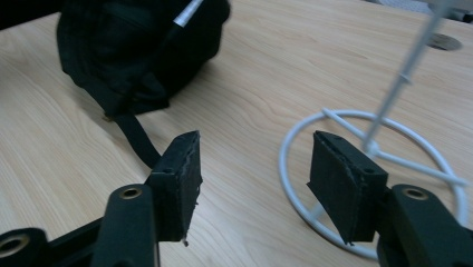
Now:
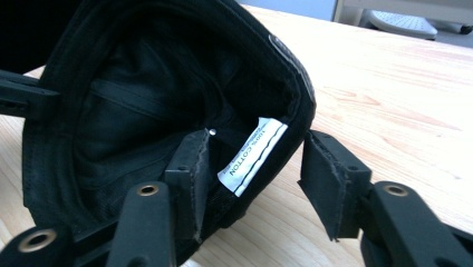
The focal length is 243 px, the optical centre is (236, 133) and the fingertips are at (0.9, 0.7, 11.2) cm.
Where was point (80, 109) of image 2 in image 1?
[95, 22]
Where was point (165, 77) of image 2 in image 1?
[155, 4]
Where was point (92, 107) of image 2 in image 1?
[104, 21]
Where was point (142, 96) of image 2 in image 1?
[141, 14]
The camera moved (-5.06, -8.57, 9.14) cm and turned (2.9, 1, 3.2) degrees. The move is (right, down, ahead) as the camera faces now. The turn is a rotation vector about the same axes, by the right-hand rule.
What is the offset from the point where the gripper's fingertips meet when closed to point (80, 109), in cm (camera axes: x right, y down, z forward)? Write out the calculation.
Same point in image 1: (95, 22)
Lens distortion: small
With the camera's turn undone = (95, 22) rotated by (-2.9, -1, -3.2) degrees = (87, 43)
Shift in y = 43 - 109 = -66 px
Pixels from centre = 43 - 133 = -90 px
Depth = (focal length × move down - pixels from centre × move ahead) / shift = (243 × (-8.57) - (-90) × 9.14) / (-66) = (-2082.51 - (-822.6)) / (-66) = -1259.91 / (-66) = 19.1 cm
Right of the camera = (x - centre x) × depth / focal length = (80 - 236) × 19.1 / 243 = -12.3 cm
Down from the camera = (y - centre y) × depth / focal length = (109 - 133) × 19.1 / 243 = -1.9 cm
From the fingertips = (right, down, depth) - fingertips = (-12.3, -1.9, 19.1) - (0.9, 0.7, 11.2) = (-13.2, -2.6, 7.9) cm
Would the fingertips close on that exact spot? no
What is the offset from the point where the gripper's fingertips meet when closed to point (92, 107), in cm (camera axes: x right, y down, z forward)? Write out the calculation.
Same point in image 1: (104, 21)
Lens distortion: small
With the camera's turn undone = (104, 21) rotated by (-2.9, -1, -3.2) degrees = (96, 42)
Shift in y = 42 - 107 = -65 px
Pixels from centre = 42 - 133 = -91 px
Depth = (focal length × move down - pixels from centre × move ahead) / shift = (243 × (-8.57) - (-91) × 9.14) / (-65) = (-2082.51 - (-831.74)) / (-65) = -1250.77 / (-65) = 19.2 cm
Right of the camera = (x - centre x) × depth / focal length = (92 - 236) × 19.2 / 243 = -11.4 cm
Down from the camera = (y - centre y) × depth / focal length = (107 - 133) × 19.2 / 243 = -2.1 cm
From the fingertips = (right, down, depth) - fingertips = (-11.4, -2.1, 19.2) - (0.9, 0.7, 11.2) = (-12.3, -2.8, 8.0) cm
Would the fingertips close on that exact spot? no
